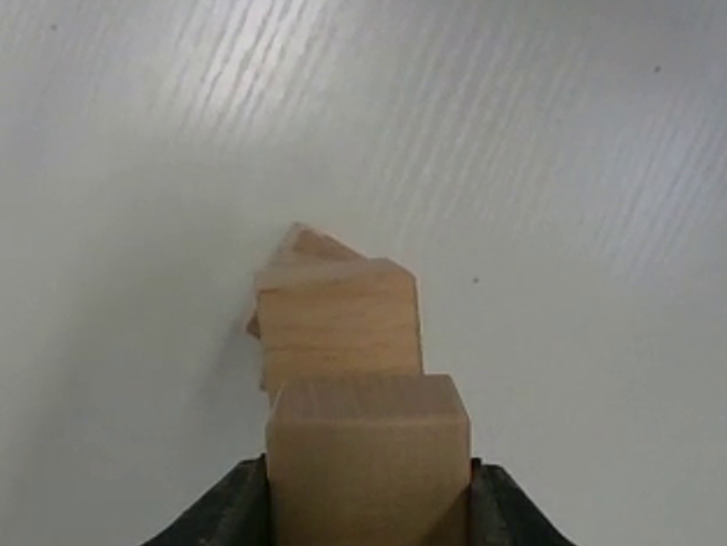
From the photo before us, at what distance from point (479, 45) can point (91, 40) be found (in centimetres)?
11.4

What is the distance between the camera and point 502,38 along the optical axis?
0.940 ft

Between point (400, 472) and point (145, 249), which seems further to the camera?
point (145, 249)

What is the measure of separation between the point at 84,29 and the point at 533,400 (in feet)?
0.587

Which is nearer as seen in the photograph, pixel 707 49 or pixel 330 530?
pixel 330 530

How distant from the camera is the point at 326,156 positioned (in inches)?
11.16

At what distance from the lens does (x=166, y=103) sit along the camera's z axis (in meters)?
0.275

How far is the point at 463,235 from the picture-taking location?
29.2cm

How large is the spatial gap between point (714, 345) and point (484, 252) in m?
0.090

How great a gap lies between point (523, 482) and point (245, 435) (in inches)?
3.80

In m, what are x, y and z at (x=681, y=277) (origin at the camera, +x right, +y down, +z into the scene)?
(0.108, 0.002, 0.305)

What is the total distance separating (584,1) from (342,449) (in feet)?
0.662

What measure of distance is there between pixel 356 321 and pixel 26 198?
14.3cm

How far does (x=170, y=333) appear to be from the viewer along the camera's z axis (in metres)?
0.283

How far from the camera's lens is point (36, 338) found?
10.93 inches

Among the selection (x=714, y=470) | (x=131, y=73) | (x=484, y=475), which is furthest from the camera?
(x=714, y=470)

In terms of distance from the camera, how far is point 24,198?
0.273 m

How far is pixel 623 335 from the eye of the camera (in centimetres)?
30.4

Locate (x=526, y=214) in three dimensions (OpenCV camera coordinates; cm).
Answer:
(5.3, -1.8, 29.4)

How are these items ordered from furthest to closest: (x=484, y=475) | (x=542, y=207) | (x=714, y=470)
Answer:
(x=714, y=470), (x=542, y=207), (x=484, y=475)

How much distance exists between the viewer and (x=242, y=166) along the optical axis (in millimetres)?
280

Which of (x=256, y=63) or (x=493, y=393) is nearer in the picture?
(x=256, y=63)

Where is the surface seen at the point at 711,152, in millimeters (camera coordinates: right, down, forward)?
(116, -40, 301)
